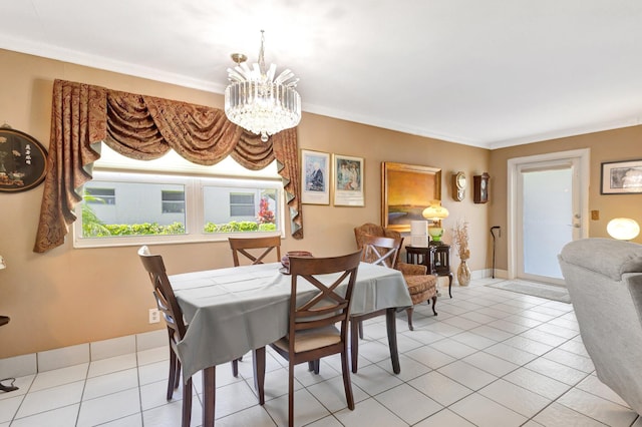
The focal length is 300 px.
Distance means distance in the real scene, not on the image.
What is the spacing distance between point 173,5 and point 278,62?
868mm

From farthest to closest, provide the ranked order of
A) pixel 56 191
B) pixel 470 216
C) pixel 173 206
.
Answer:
pixel 470 216, pixel 173 206, pixel 56 191

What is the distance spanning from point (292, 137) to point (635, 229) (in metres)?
4.37

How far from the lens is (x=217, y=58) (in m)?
2.47

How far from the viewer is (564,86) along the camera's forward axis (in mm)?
3000

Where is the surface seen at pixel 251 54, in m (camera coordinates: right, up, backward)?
(-0.55, 1.25, -2.40)

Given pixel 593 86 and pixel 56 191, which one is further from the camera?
pixel 593 86

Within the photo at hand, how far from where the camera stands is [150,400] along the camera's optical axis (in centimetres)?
197

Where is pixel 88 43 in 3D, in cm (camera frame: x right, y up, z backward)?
(-173, 126, -226)

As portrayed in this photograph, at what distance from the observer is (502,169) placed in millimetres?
5469

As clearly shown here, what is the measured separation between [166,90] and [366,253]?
265cm

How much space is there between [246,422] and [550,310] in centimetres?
379

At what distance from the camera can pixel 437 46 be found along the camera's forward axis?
2273 millimetres

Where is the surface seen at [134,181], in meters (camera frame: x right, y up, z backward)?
(-1.67, 0.28, -2.73)

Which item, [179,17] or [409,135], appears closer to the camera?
[179,17]

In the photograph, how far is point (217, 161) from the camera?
2.87 metres

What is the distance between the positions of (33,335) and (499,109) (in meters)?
5.04

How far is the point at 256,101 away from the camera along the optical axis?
1979mm

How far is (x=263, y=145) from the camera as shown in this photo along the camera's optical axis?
3125 mm

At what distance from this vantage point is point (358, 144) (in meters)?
3.94

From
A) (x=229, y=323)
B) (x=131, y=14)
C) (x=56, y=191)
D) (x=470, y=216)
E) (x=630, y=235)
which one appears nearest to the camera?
(x=229, y=323)

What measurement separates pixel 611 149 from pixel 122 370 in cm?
622

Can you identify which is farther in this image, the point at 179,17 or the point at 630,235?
the point at 630,235
